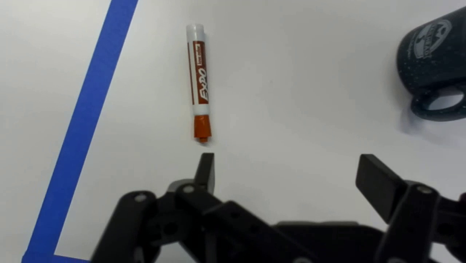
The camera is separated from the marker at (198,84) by 275 mm.
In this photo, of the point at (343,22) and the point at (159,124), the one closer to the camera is the point at (159,124).
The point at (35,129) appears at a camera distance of 256 mm.
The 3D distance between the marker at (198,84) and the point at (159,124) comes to 59 mm.
